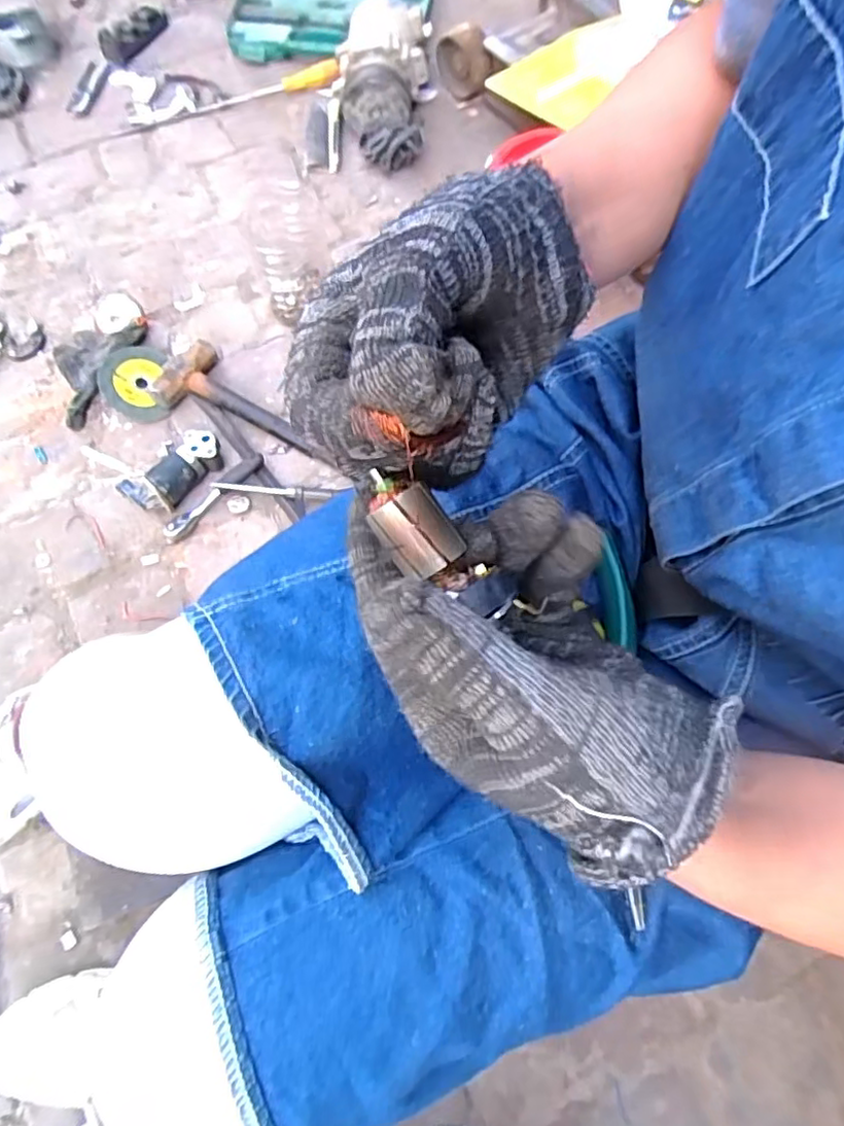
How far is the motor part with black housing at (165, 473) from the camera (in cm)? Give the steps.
Edge pixels: (135, 504), (219, 442)
Physical size parallel to the image plane ≈ 12.7 cm
Size in pixels = √((219 − 135)² + (504 − 442)²) = 104 px
Focal length ≈ 650 px
Distance = focal length × physical size ÷ size in pixels = 650 × 12.7 ÷ 104 = 79.4 cm
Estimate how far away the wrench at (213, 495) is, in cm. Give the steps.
Edge pixels: (166, 539), (260, 455)
Physical size parallel to the image plane ≈ 15.4 cm
Size in pixels = √((260 − 166)² + (539 − 455)²) = 126 px
Distance = focal length × physical size ÷ size in pixels = 650 × 15.4 ÷ 126 = 79.4 cm
